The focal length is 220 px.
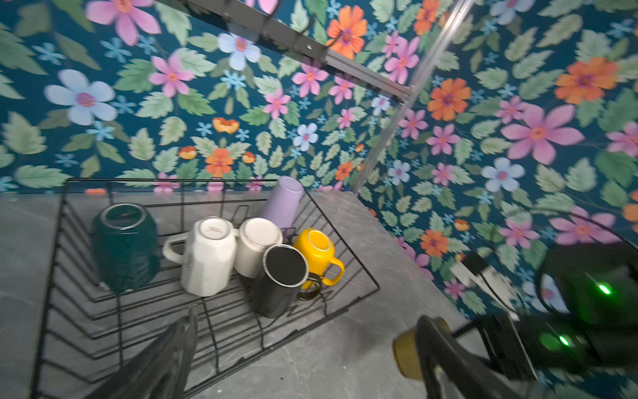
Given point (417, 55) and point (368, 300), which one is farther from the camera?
point (417, 55)

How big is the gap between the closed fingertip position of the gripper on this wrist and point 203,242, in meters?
0.28

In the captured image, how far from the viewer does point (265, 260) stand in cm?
36.0

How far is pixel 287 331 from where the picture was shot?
417mm

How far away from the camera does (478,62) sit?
649 mm

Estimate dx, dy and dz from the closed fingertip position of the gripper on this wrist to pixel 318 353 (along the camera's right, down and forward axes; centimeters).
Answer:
(2.3, 21.0, 31.5)

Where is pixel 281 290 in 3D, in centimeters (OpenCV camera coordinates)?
(-3.8, 12.7, 34.4)

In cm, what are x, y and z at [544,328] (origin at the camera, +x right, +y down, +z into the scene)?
(27.9, 13.7, 25.9)

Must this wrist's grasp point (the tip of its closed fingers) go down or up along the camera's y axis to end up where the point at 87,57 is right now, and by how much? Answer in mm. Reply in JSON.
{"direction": "up", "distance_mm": 276}

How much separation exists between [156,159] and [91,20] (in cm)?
24.4

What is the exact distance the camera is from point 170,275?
1.336 ft

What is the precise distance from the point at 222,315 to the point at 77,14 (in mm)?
498

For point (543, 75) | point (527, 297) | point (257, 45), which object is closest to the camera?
point (257, 45)

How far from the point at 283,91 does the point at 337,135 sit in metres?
0.26

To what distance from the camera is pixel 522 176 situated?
583mm

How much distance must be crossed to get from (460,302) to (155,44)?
99.9cm

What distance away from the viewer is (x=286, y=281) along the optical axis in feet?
1.14

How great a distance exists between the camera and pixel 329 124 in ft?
2.37

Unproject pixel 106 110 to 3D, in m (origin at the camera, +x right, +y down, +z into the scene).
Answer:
(-0.378, -0.163, 0.421)

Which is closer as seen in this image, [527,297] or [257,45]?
[257,45]

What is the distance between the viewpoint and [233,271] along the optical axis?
46.2cm

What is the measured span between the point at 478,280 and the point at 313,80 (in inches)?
21.56

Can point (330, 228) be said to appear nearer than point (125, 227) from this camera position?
No

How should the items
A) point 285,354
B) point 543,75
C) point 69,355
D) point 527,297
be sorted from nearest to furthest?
1. point 69,355
2. point 285,354
3. point 543,75
4. point 527,297

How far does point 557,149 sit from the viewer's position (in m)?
0.53

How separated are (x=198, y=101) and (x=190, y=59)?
0.08 m

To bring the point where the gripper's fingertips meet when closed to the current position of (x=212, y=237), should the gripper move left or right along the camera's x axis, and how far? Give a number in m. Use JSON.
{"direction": "left", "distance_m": 0.140}
